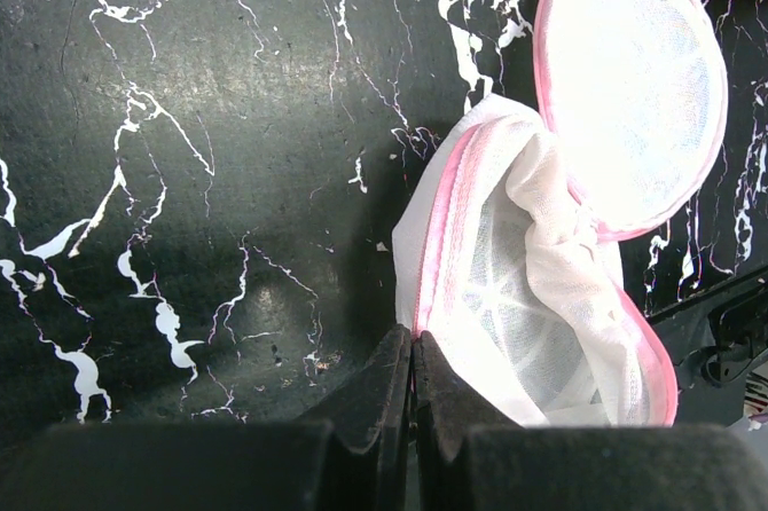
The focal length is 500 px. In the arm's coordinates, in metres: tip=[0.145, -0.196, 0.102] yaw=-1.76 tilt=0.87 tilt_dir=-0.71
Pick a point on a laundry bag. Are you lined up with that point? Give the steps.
Laundry bag: pixel (550, 182)
Where the gripper would land, going straight down: (313, 293)
Error right in the image ≈ 0.105 m
Error up in the image ≈ 0.051 m
Image right, in the arm's axes = (cos(yaw), sin(yaw)) = (cos(-1.76), sin(-1.76)) = (-0.188, -0.982)
Image up, in the arm's axes = (-sin(yaw), cos(yaw)) = (0.982, -0.188)
Move = error right · image right + error up · image up = 0.105 · (-0.188, -0.982) + 0.051 · (0.982, -0.188) = (0.030, -0.113) m
Goal = tip + move = (0.145, -0.196) + (0.030, -0.113) = (0.175, -0.309) m
Length of the move = √(0.030² + (-0.113)²) = 0.117 m
Lined up (within 0.02 m)? 0.117 ≥ 0.02, so no
